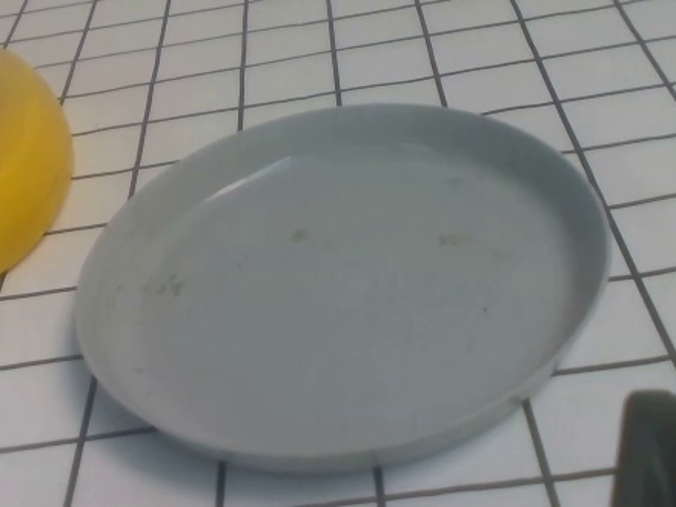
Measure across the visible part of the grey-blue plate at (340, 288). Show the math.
Real size ≈ 19.1 cm
Opposite edges: (74, 314), (608, 263)
Size in the image = √((608 − 74)² + (314 − 263)²) = 536 px
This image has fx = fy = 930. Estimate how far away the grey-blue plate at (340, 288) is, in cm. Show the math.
Depth = focal length × real size ÷ size in the image = 930 × 19.1 ÷ 536 = 33.1 cm
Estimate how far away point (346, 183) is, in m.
0.40
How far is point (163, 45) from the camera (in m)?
0.54
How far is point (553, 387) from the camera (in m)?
0.30
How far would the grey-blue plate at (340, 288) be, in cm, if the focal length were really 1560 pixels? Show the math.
Depth = focal length × real size ÷ size in the image = 1560 × 19.1 ÷ 536 = 55.6 cm
